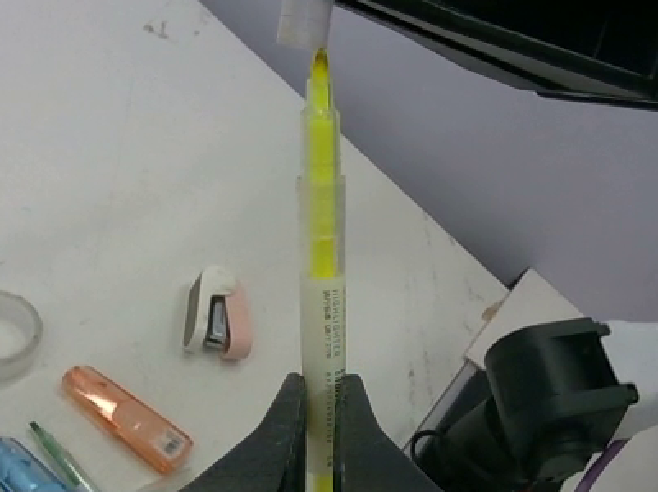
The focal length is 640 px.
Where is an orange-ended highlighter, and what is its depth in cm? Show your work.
Pixel: (155, 437)
Edge pixels: (69, 371), (182, 461)
Size in the image = √((182 − 69)² + (461 − 371)²) = 144 px
Real size ≈ 8.5 cm
Distance from the camera = focal length × real size / size in the image = 640 × 8.5 / 144 = 37.8 cm
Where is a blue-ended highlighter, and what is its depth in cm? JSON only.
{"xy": [20, 476], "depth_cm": 32.5}
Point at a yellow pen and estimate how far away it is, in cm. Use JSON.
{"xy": [322, 296], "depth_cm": 13.6}
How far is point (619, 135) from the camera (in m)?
0.61
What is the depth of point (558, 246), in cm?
68.8
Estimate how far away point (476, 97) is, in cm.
65.6
